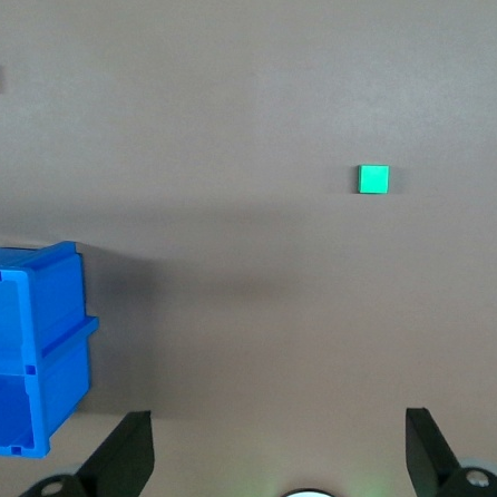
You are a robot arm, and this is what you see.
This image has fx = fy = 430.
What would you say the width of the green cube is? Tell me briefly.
The physical width of the green cube comes out to 3.7 cm.
